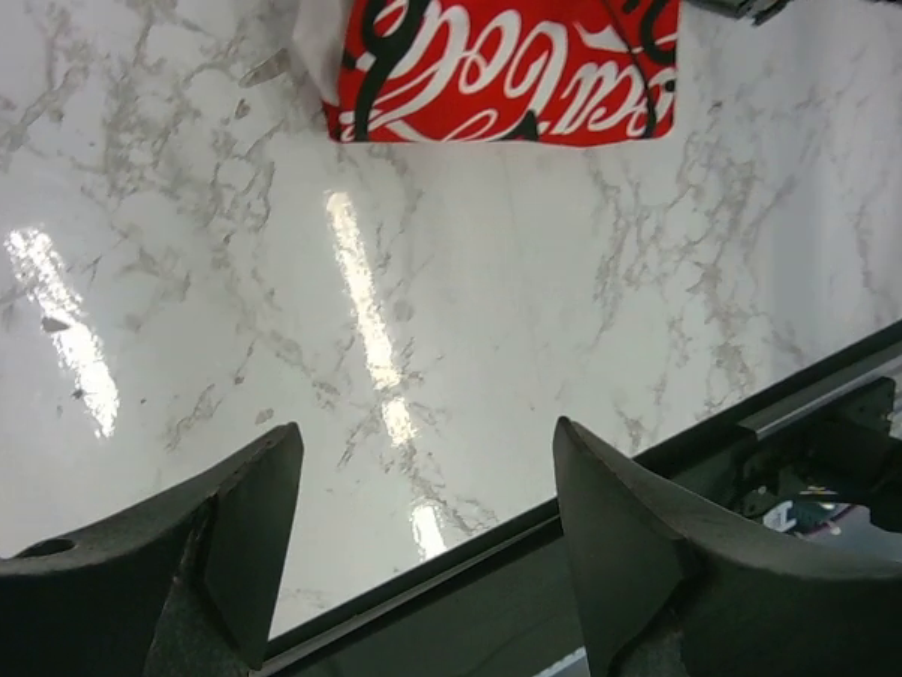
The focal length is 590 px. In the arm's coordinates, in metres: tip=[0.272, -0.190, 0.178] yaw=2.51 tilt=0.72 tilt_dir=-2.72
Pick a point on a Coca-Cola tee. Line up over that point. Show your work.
Coca-Cola tee: at (438, 71)
Where the gripper would land: (297, 317)
Offset right in the image ≈ 0.057 m
Offset up in the image ≈ 0.111 m
Image right, in the arm's axes = (cos(yaw), sin(yaw)) = (cos(2.51), sin(2.51)) = (-0.807, 0.590)
Image up, in the arm's axes = (-sin(yaw), cos(yaw)) = (-0.590, -0.807)
Move = offset right × image right + offset up × image up = 0.057 × (-0.807, 0.590) + 0.111 × (-0.590, -0.807) = (-0.111, -0.056) m
Target = tip + move = (0.272, -0.190) + (-0.111, -0.056) = (0.161, -0.246) m
Distance to move = √((-0.111)² + (-0.056)²) = 0.124 m
Lined up already (within 0.02 m)? 0.124 ≥ 0.02, so no
